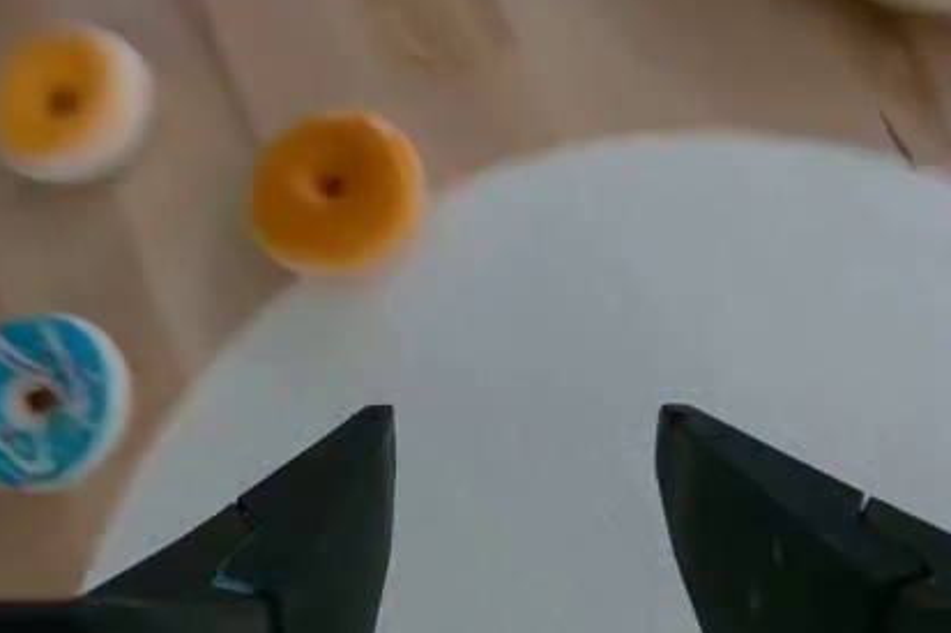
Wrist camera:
### How wide is the orange mini donut located at (339,176) where the fingers would close on it?
A: 4.7 cm
B: 8.8 cm
A

### Camera-to-orange mini donut located at (339,176) range?
A: 13.2 cm
B: 33.5 cm
C: 21.0 cm
C

